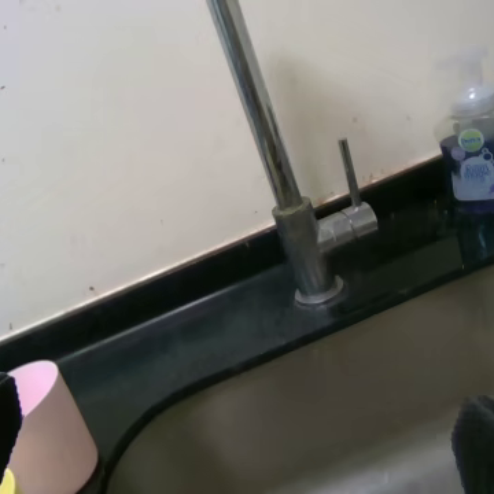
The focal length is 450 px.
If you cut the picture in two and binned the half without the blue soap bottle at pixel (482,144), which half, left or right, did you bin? left
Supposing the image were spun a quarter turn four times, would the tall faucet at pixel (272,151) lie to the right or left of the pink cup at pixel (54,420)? right
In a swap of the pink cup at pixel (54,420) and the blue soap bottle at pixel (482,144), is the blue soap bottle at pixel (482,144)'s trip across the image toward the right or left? left
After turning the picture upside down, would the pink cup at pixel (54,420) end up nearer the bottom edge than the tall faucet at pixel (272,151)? no
